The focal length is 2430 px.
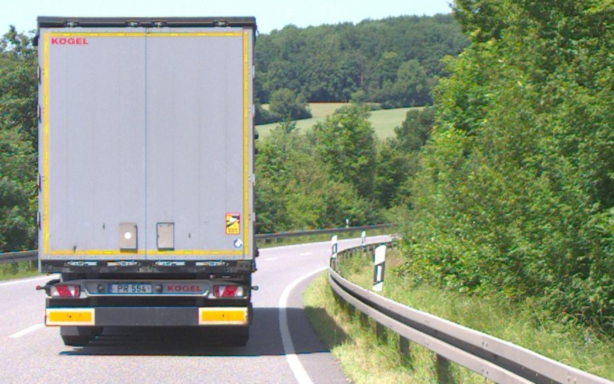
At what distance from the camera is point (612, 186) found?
3259cm

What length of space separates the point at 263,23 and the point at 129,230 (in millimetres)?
2761

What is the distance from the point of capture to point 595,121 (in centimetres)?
3344

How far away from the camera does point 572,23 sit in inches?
1673

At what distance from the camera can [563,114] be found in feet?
114

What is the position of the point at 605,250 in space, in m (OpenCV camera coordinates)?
(4.01, 0.79, 33.00)

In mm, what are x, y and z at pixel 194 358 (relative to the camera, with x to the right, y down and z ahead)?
(-1286, 1889, 27727)

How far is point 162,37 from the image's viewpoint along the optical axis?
90.4 feet

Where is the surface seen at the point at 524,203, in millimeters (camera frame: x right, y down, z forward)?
(3364, 185, 38009)

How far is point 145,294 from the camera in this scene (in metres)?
27.6

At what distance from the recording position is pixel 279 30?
90.8 ft

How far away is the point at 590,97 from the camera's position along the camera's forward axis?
32556 mm

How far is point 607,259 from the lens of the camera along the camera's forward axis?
33006mm
